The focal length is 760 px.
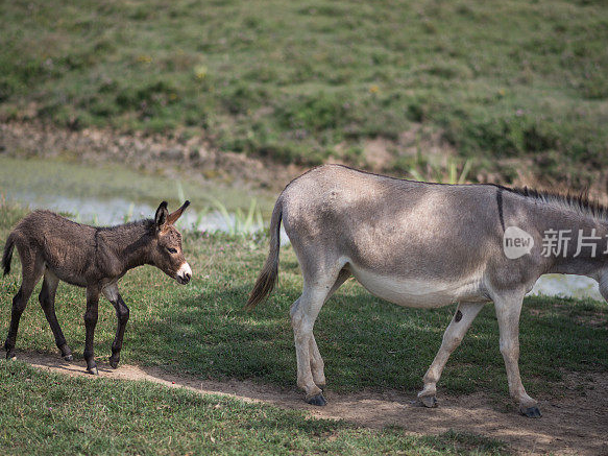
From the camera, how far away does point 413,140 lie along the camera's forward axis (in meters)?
17.7

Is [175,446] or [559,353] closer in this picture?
[175,446]

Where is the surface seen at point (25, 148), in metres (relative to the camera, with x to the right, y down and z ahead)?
(-6.45, -1.84, 17.76)

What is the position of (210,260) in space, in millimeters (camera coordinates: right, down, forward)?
(-1334, 461, 10823)

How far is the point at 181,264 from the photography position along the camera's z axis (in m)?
7.34

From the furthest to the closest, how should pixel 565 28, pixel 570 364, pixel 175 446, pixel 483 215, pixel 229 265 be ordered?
pixel 565 28 → pixel 229 265 → pixel 570 364 → pixel 483 215 → pixel 175 446

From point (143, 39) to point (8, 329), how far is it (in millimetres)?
15446

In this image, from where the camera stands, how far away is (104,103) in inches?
754

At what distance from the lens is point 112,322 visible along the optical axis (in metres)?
8.56

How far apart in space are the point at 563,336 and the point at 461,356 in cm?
161

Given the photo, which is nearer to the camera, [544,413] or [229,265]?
[544,413]

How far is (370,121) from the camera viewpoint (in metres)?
18.1

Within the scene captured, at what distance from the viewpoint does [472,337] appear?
9.05 m

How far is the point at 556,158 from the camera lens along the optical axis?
16.6m

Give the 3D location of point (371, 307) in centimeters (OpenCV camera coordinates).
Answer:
(87, 102, 973)

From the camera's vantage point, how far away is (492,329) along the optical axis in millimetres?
9353

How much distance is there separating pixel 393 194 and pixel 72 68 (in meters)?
15.7

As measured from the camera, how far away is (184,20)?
22903 mm

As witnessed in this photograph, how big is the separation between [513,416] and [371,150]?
11.0 meters

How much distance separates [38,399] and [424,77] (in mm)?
15154

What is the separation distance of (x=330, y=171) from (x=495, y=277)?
1.89 m

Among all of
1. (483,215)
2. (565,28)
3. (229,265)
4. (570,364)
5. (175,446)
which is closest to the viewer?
(175,446)

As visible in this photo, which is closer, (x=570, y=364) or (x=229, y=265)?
(x=570, y=364)
